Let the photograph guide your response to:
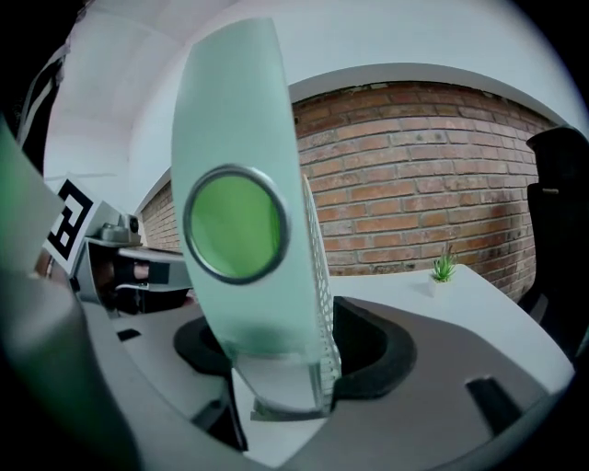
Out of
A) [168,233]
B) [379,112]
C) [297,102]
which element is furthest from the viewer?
[168,233]

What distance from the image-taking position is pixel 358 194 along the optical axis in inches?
18.07

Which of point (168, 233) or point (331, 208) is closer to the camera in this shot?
point (331, 208)

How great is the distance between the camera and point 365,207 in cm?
45.8

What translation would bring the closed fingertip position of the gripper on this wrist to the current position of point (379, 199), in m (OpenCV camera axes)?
(0.297, -0.166, 0.329)

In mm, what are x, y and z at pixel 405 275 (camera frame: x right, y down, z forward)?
(342, 137, 360)

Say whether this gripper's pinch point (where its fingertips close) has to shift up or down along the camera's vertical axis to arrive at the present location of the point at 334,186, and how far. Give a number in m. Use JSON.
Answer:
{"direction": "up", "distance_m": 0.218}

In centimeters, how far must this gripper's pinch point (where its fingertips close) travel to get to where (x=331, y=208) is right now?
44.2

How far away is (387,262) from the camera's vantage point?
0.460 metres

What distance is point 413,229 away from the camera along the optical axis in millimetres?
407

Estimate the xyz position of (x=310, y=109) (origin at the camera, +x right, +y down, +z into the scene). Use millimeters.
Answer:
(58, -492, 449)

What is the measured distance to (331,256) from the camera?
535mm

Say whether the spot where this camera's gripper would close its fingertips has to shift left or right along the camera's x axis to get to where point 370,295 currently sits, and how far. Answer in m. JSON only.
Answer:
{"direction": "right", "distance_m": 0.204}

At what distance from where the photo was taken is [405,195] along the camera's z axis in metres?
0.400

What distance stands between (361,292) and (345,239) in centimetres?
20.9

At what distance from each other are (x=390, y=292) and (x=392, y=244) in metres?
0.204

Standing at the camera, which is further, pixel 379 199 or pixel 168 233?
pixel 168 233

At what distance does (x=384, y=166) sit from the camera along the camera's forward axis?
40.8 cm

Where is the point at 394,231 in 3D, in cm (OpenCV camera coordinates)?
(34.9, -0.1, 43.5)

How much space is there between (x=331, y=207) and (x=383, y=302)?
349 millimetres

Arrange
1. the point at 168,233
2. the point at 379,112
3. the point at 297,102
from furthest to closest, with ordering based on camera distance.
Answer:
the point at 168,233
the point at 297,102
the point at 379,112

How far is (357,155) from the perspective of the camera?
434 millimetres

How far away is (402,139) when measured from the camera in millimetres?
362

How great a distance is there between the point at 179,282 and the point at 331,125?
2.001 ft

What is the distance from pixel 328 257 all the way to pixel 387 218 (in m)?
0.266

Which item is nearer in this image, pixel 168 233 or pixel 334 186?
pixel 334 186

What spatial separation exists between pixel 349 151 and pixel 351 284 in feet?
1.503
